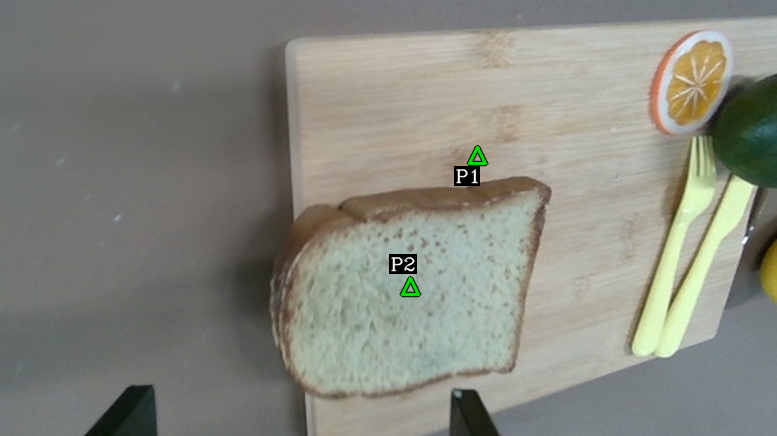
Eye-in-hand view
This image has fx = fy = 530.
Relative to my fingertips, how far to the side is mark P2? 45 millimeters right
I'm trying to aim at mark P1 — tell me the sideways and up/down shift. 80 millimeters right; 76 millimeters up
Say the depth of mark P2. About 261 millimeters
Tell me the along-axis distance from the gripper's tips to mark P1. About 114 millimeters
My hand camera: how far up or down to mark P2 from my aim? 11 millimeters up
